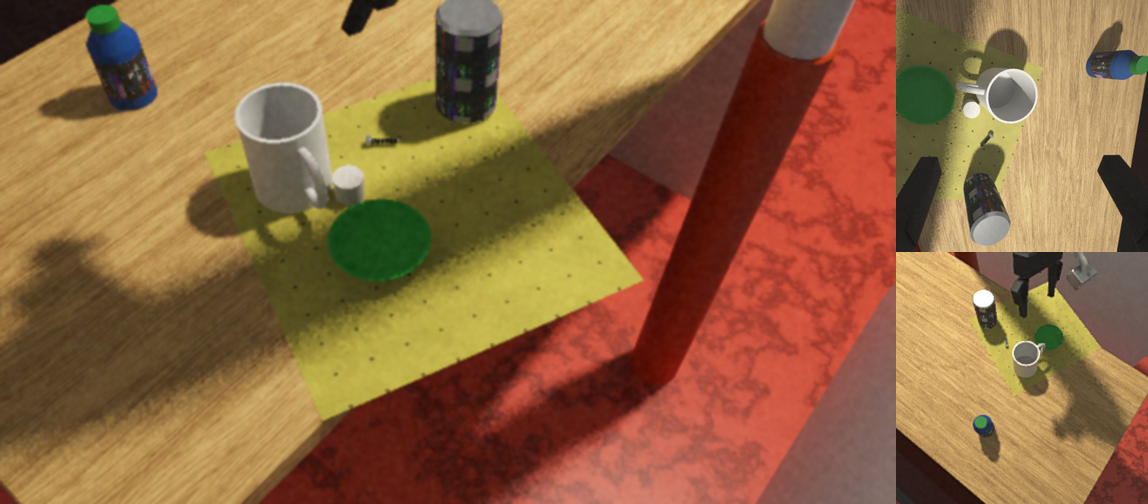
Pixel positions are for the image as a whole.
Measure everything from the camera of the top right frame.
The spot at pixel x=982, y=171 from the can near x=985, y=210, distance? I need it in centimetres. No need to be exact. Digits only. 11
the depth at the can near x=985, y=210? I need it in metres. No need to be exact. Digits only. 0.29
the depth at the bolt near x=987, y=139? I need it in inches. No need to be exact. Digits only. 14
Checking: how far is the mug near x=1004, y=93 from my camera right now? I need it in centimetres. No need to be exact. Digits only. 35
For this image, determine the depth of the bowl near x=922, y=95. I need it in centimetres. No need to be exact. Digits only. 30
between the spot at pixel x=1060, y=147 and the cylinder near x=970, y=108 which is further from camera spot at pixel x=1060, y=147
